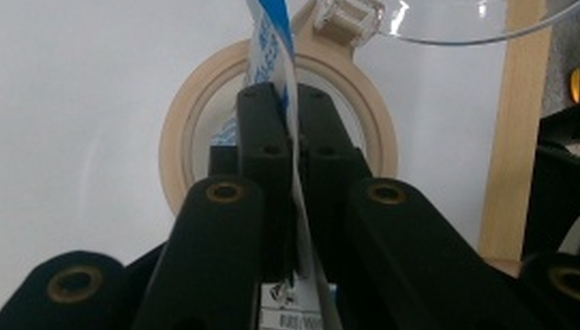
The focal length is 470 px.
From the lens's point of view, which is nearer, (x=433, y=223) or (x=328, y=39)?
(x=433, y=223)

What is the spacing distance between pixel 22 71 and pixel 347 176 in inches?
7.65

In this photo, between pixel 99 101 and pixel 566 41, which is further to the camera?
pixel 566 41

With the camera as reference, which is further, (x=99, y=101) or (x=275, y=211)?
(x=99, y=101)

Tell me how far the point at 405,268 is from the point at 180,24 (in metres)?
0.21

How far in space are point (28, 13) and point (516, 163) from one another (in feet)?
0.94

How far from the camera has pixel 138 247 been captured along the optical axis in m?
0.23

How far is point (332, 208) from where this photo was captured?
8.9 centimetres

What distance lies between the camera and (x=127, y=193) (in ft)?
0.74

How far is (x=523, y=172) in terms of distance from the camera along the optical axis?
29.6 cm

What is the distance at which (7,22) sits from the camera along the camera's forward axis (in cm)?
21.2

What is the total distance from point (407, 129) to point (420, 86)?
27 millimetres

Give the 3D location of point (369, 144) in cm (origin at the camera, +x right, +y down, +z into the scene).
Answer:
(2.7, -0.7, 16.3)

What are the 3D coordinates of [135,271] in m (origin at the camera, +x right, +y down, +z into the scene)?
(-0.022, 0.015, 0.066)

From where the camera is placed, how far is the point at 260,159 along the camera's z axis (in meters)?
0.09

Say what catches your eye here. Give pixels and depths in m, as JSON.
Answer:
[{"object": "jar", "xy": [221, 78], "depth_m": 0.147}]

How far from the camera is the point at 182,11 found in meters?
0.24

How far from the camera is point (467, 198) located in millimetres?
280
